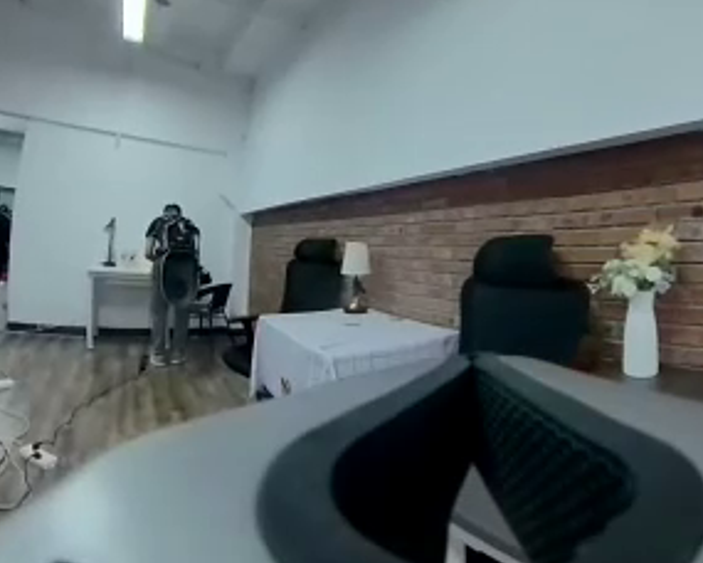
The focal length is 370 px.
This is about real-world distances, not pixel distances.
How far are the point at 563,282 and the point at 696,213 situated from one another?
44.9cm

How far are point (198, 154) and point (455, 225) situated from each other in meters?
3.478

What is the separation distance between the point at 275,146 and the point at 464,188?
2237 mm

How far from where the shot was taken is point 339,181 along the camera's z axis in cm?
217.8

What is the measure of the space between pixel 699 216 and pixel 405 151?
123.0cm

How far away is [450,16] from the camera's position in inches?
51.69

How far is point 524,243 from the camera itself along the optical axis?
112.4 cm

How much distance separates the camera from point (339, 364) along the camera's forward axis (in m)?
1.282

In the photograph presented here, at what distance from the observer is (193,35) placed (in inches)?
129.45

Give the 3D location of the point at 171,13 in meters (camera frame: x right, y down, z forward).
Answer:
(-1.821, -2.270, 2.875)

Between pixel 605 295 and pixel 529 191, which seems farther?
pixel 529 191

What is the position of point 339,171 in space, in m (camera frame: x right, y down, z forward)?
(-0.090, -0.638, 2.178)

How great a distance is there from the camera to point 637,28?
655 mm

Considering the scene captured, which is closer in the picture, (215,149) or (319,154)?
(319,154)

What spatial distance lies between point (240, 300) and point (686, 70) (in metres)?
4.340

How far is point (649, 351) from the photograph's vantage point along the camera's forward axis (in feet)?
2.593

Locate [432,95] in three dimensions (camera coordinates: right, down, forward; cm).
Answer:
(32.1, -79.4, 143.4)

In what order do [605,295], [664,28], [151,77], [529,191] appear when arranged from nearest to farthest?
[664,28], [605,295], [529,191], [151,77]

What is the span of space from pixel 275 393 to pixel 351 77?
1.764 metres

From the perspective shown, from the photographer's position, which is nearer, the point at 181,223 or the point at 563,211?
the point at 563,211

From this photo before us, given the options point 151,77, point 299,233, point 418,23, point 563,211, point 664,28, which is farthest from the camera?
point 151,77

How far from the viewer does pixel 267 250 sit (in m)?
3.734

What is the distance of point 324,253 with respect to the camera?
2.441 meters
